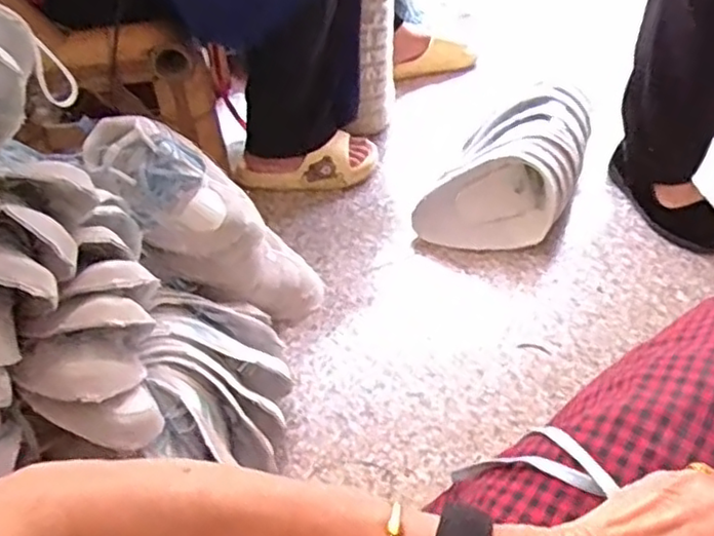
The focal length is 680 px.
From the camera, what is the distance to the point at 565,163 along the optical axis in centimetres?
102.9

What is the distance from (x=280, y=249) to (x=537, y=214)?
406mm

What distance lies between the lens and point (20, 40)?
66.3 centimetres

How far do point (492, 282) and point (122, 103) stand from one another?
0.631m

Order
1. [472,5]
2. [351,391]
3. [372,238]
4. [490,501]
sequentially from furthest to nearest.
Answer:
[472,5]
[372,238]
[351,391]
[490,501]

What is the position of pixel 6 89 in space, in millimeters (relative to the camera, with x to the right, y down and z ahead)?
(-333, -169, 644)

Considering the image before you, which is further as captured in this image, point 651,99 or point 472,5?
point 472,5

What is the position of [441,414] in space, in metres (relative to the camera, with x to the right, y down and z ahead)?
(0.110, 0.190, 0.881)

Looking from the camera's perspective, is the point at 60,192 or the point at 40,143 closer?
the point at 60,192

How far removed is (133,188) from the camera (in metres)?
0.867

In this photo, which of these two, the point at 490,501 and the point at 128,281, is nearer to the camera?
the point at 490,501

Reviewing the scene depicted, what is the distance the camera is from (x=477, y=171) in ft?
3.527

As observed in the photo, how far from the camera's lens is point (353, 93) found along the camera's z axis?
1157 millimetres

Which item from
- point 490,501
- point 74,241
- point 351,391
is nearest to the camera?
point 490,501

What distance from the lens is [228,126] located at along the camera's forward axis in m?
1.357

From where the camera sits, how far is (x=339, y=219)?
1.135 m

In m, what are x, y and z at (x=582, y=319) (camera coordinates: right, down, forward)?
(0.317, 0.073, 0.955)

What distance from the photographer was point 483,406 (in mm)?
898

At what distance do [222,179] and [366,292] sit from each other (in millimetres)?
279

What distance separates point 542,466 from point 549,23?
4.700ft

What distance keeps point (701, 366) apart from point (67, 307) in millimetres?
574

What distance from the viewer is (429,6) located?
1491 millimetres

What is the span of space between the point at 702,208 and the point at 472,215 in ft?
1.131
